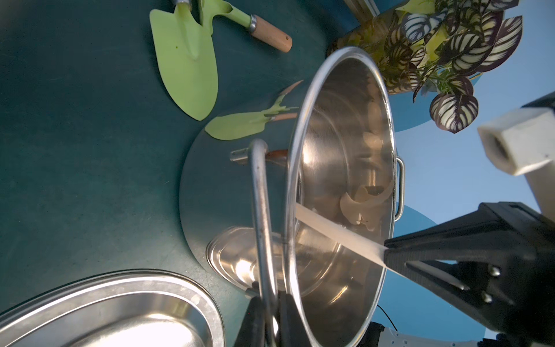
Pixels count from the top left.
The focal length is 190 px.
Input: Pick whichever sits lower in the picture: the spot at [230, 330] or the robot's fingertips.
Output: In the picture, the spot at [230, 330] appears lower than the robot's fingertips.
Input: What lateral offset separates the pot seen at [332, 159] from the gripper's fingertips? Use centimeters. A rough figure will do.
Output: 9 cm right to line up with the pot seen at [332, 159].
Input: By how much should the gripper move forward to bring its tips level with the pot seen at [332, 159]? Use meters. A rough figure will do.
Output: I'd say 0.23 m.
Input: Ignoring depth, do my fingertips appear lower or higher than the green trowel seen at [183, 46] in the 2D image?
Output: The fingertips are lower in the 2D image.
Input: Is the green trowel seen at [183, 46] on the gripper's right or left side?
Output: Confirmed: left.
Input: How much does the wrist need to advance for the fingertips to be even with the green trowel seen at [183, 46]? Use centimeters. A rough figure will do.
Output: 19 cm ahead.
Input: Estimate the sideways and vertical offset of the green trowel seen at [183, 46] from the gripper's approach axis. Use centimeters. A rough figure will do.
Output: The in-plane displacement from the gripper axis to the green trowel seen at [183, 46] amounts to 10 cm left and 11 cm up.
